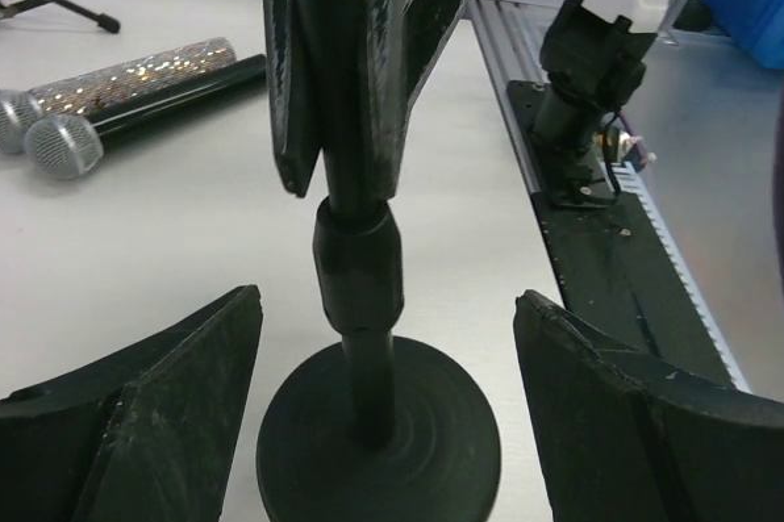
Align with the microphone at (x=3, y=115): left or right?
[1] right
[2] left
[2] left
